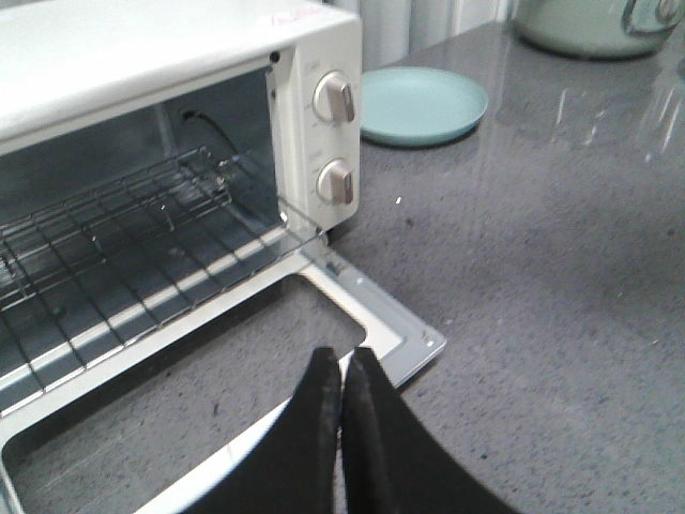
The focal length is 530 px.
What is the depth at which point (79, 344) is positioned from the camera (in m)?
0.361

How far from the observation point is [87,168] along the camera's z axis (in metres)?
0.482

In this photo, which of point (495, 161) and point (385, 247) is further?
point (495, 161)

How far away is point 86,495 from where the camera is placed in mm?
322

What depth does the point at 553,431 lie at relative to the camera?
0.348 metres

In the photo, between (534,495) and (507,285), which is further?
(507,285)

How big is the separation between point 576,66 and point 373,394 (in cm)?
83.6

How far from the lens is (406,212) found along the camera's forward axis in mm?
537

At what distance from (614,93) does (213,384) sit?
64.9 cm

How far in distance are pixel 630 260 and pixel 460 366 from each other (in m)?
0.200

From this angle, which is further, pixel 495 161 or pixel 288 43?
pixel 495 161

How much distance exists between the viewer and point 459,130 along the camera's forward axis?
62.8cm

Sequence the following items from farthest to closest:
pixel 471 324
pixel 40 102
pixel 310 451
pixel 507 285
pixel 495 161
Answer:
1. pixel 495 161
2. pixel 507 285
3. pixel 471 324
4. pixel 40 102
5. pixel 310 451

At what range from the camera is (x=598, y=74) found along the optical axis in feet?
2.528

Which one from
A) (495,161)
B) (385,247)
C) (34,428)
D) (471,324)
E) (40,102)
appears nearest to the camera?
(40,102)

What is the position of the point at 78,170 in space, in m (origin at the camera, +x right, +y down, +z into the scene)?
(-0.237, -0.058, 0.477)

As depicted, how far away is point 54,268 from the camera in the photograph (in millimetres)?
439

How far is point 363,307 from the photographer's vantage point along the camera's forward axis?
388 millimetres

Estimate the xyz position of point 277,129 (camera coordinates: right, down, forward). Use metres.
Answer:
(-0.048, -0.078, 0.385)

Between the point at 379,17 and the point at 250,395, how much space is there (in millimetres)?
644

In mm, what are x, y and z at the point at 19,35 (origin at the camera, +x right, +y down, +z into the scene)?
(-218, -135, 358)

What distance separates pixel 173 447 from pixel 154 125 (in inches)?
11.98

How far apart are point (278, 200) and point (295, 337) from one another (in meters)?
0.113
